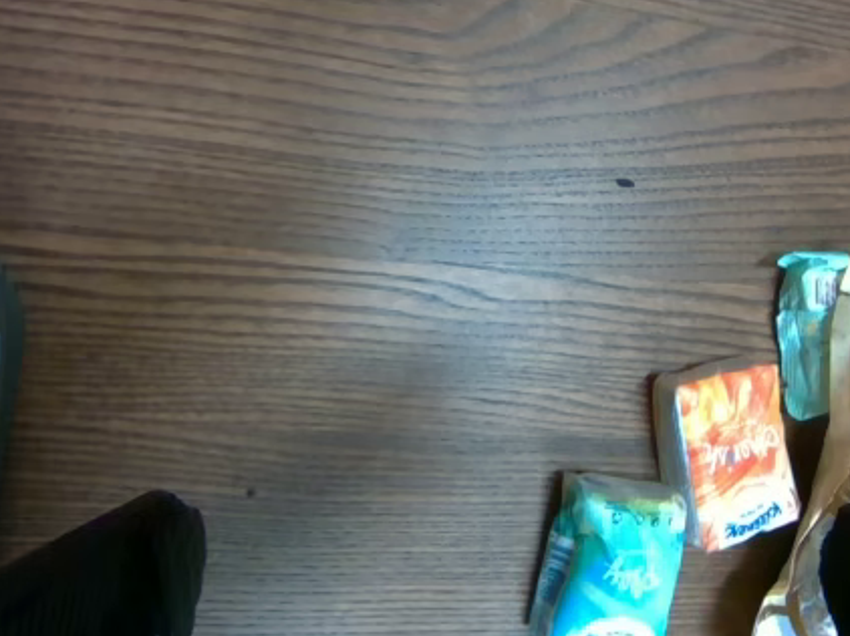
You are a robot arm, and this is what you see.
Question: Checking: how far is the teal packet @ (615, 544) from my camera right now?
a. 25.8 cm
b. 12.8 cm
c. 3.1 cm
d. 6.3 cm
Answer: a

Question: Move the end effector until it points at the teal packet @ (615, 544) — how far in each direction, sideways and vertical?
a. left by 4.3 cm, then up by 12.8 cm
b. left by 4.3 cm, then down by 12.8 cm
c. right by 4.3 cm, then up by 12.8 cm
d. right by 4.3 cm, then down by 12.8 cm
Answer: d

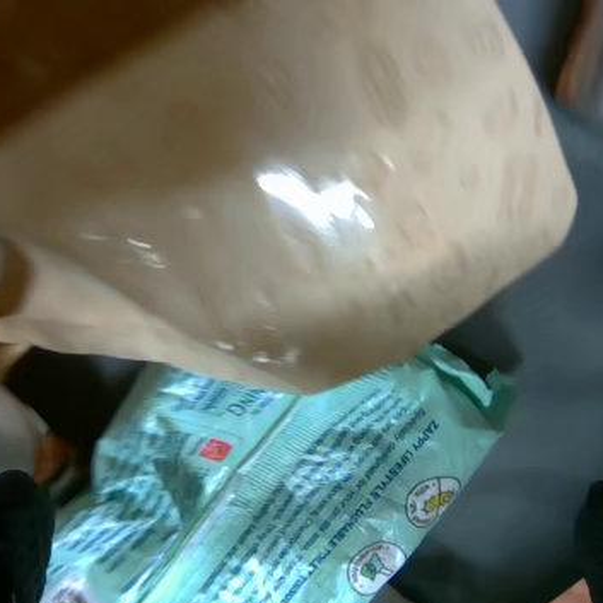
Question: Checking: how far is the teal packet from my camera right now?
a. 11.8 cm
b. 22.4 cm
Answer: a

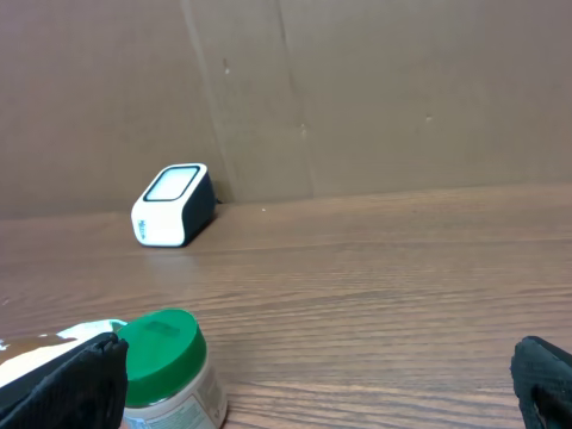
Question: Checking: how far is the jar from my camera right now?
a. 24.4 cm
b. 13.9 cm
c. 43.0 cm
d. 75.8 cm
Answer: a

